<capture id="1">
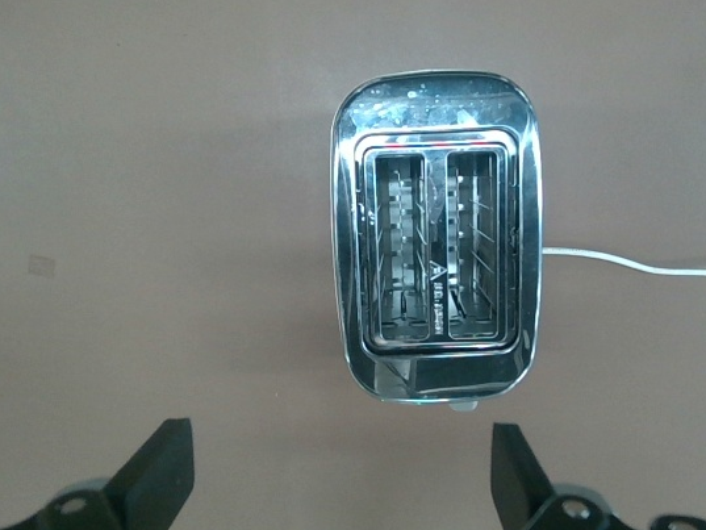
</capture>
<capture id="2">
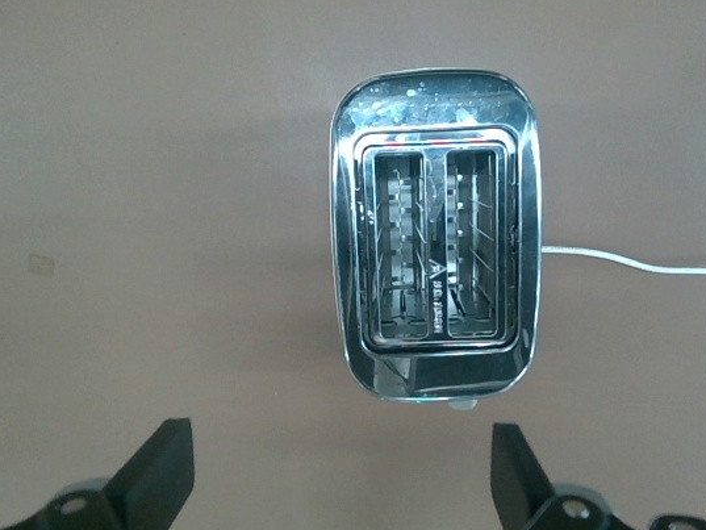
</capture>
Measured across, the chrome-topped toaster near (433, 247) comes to 15.5 cm.
